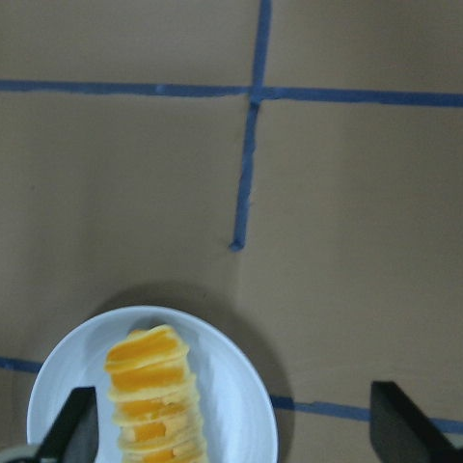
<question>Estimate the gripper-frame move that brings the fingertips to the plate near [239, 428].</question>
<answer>Right: 2.1 cm, then down: 11.9 cm, then forward: 18.2 cm</answer>
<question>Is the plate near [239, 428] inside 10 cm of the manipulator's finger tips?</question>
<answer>No</answer>
